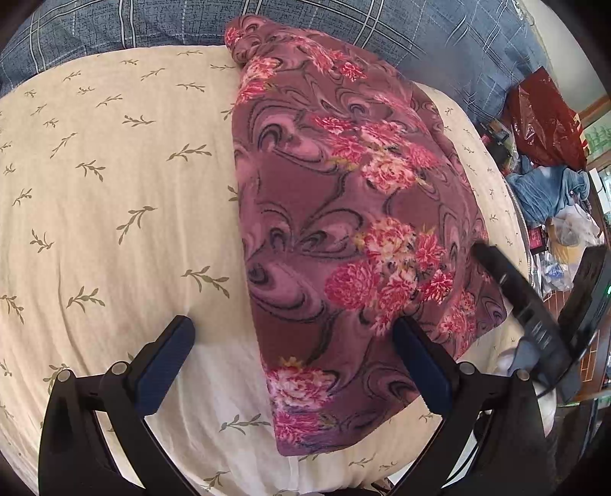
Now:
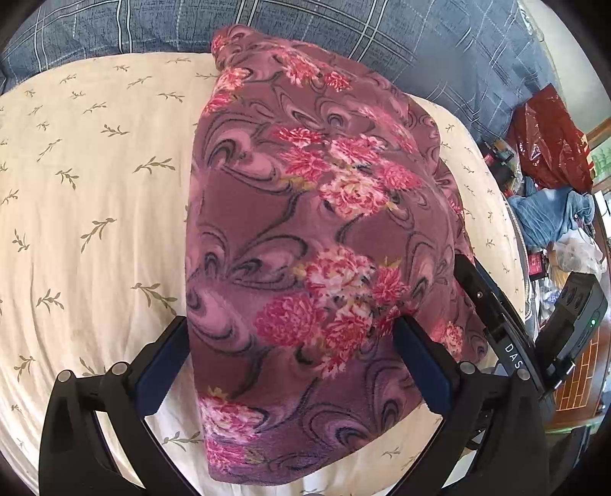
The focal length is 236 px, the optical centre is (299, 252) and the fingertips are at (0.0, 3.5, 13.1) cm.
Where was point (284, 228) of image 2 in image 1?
[340, 203]
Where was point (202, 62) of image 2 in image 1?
[214, 53]
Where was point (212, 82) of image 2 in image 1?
[229, 73]
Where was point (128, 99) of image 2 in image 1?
[145, 90]
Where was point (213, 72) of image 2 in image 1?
[228, 63]
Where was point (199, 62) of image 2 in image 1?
[211, 54]
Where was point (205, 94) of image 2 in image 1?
[226, 84]
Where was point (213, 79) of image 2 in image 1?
[230, 70]
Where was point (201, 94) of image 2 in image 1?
[221, 84]
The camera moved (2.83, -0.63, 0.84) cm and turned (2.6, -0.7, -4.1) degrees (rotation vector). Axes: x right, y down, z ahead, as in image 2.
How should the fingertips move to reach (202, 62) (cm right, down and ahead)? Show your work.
In image 1: (214, 53)
Lens distortion: too large to triangulate
Depth ≈ 16.6 cm
Right of the camera ≈ -9.8 cm
Down from the camera ≈ -19.5 cm
Offset = (right, down, depth) - fingertips = (-9.8, -19.5, 16.6) - (0.0, 3.5, 13.1) = (-9.8, -23.0, 3.5) cm
Between the fingers? no
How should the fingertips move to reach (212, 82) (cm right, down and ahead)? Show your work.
In image 1: (229, 73)
Lens distortion: too large to triangulate
Depth ≈ 15.9 cm
Right of the camera ≈ -7.8 cm
Down from the camera ≈ -15.1 cm
Offset = (right, down, depth) - fingertips = (-7.8, -15.1, 15.9) - (0.0, 3.5, 13.1) = (-7.8, -18.6, 2.8) cm
Between the fingers? no
